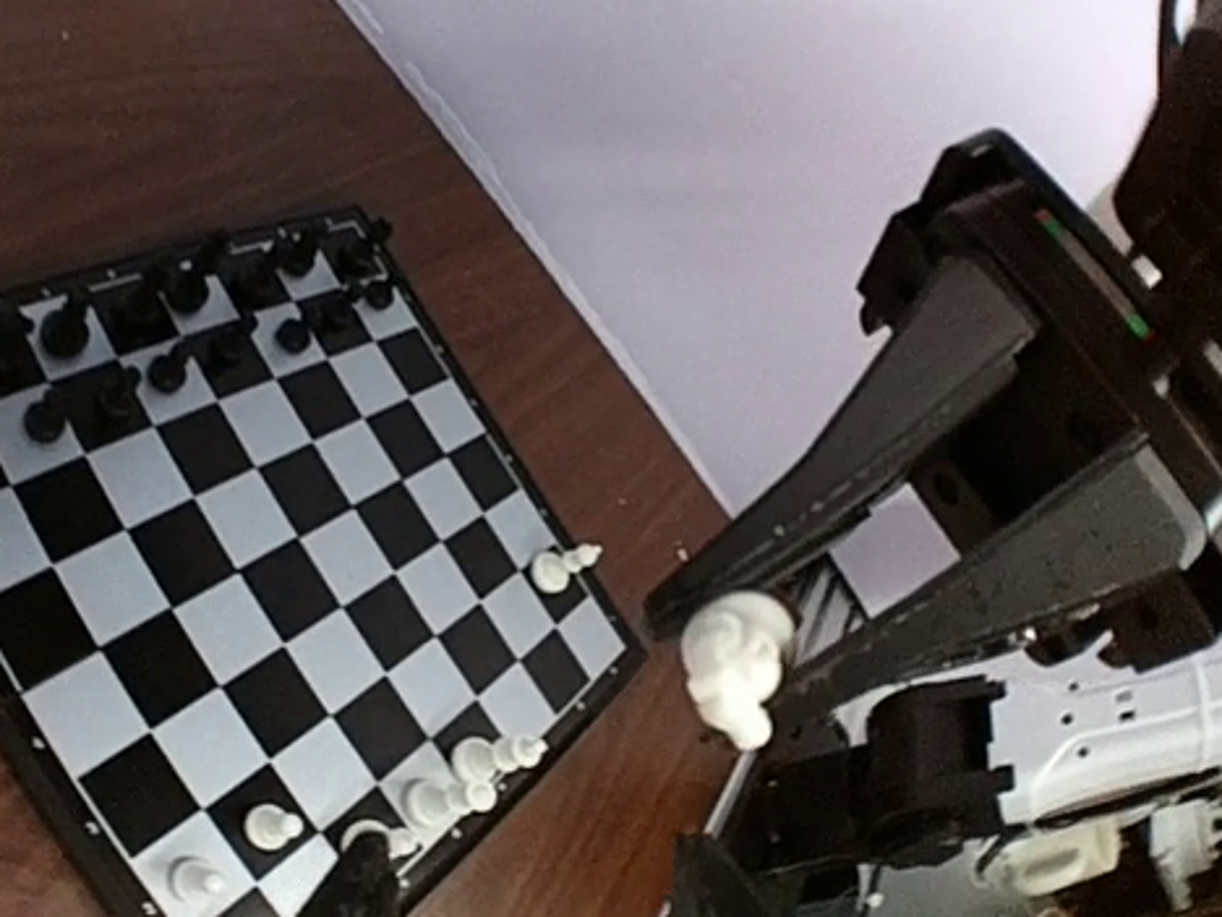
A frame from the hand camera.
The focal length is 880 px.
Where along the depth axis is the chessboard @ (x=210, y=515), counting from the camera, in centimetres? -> Depth: 31.5 cm.
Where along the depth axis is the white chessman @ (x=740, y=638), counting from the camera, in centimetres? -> Depth: 12.3 cm.
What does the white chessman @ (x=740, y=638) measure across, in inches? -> About 0.6 in across.
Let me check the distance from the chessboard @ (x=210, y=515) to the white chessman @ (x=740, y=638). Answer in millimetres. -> That's roughly 244 mm.
